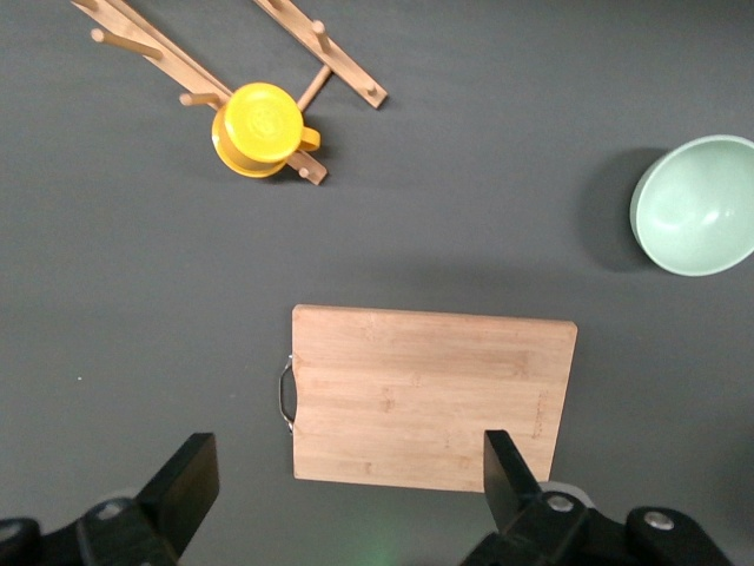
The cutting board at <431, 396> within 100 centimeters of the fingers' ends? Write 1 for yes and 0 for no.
1
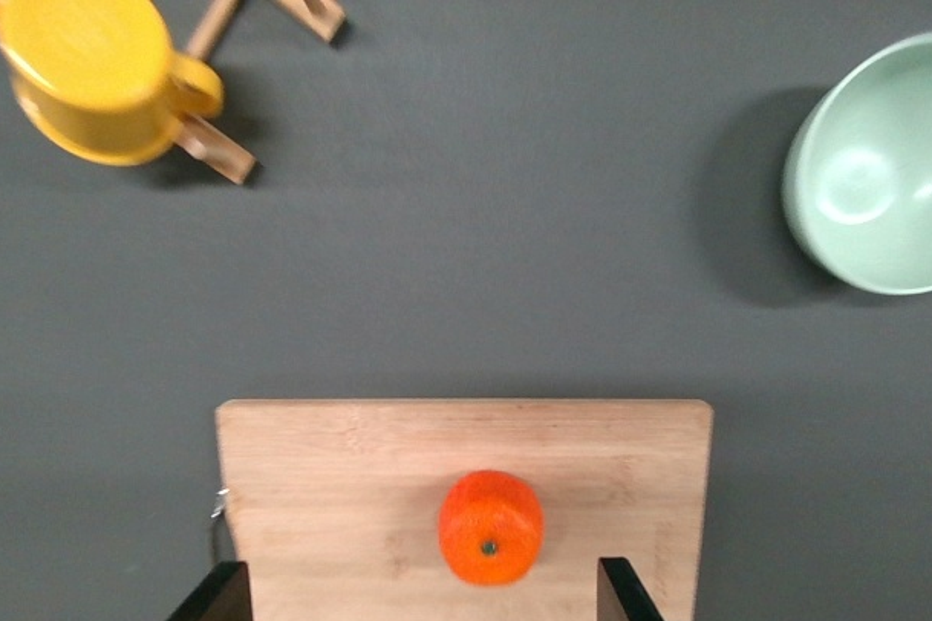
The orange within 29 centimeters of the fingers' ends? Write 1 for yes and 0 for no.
1
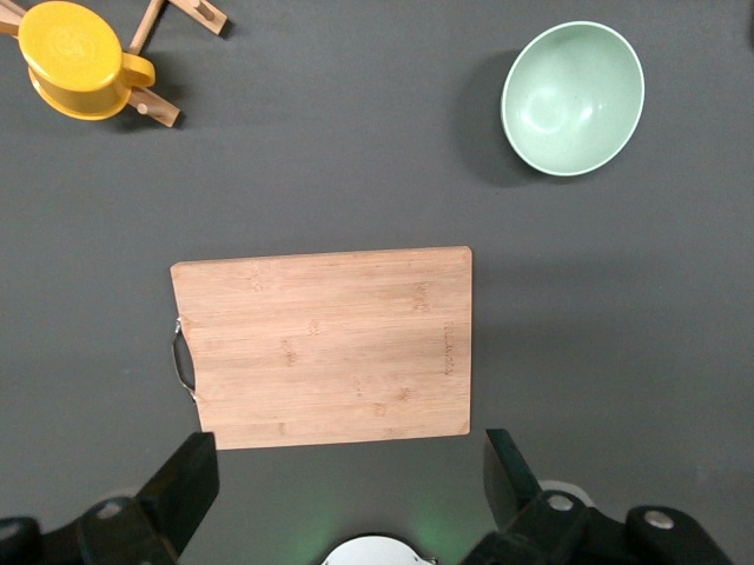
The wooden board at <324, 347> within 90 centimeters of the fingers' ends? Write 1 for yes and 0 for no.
1
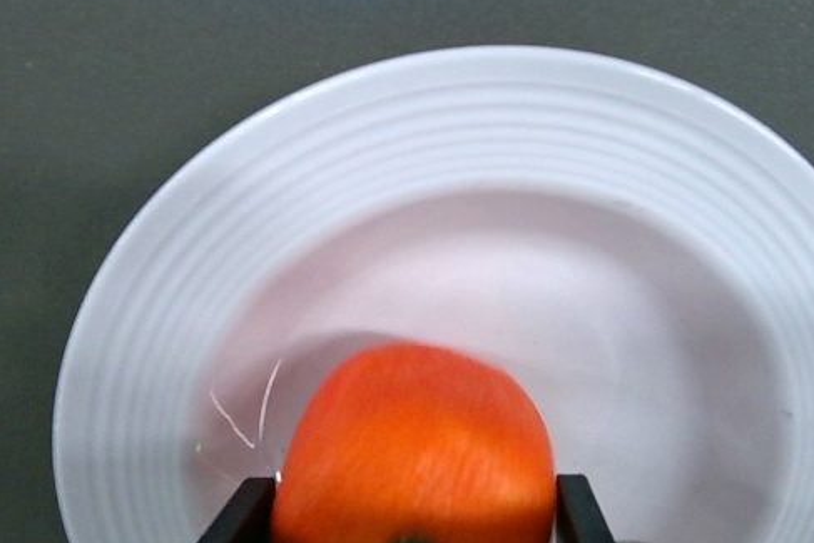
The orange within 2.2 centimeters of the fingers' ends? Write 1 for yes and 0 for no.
0
